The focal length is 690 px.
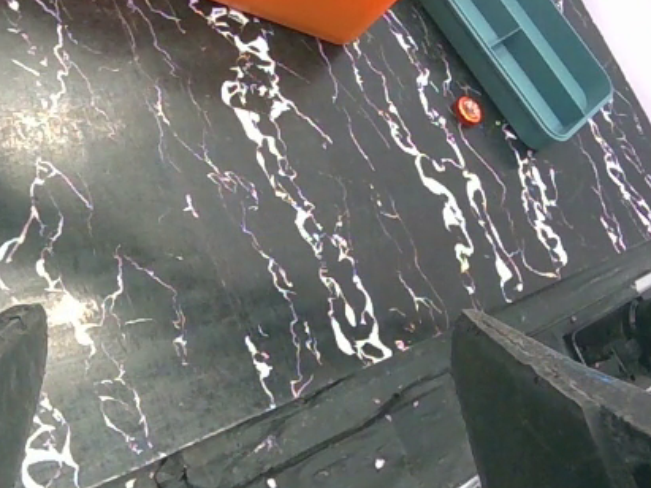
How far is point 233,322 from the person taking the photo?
0.405 m

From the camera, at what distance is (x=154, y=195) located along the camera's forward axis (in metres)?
0.406

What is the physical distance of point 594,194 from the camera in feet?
2.230

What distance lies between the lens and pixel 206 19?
0.483m

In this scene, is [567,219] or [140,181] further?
[567,219]

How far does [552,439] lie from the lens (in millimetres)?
106

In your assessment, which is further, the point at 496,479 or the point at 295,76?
the point at 295,76

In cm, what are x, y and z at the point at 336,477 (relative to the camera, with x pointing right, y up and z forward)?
(0.6, -13.9, 41.0)

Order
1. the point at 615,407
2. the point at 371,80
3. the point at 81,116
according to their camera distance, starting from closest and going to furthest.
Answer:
the point at 615,407, the point at 81,116, the point at 371,80

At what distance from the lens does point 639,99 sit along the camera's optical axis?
31.73 inches

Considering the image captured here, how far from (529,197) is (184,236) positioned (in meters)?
0.339

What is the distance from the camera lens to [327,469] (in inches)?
16.11

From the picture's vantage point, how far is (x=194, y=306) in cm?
39.5

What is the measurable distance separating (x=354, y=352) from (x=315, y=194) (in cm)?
11.2

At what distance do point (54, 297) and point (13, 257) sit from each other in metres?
0.030

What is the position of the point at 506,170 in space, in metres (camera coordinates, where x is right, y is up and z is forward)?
(0.155, 0.064, 0.614)

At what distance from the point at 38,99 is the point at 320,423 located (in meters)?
0.256

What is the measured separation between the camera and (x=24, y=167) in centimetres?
36.6

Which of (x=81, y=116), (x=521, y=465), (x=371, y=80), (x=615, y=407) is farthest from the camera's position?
(x=371, y=80)

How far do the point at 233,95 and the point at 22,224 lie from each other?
17.9cm

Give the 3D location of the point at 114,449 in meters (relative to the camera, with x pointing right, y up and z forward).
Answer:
(-0.108, -0.104, 0.340)

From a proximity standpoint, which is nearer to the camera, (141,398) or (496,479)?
(496,479)

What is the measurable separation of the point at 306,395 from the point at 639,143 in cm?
53.1
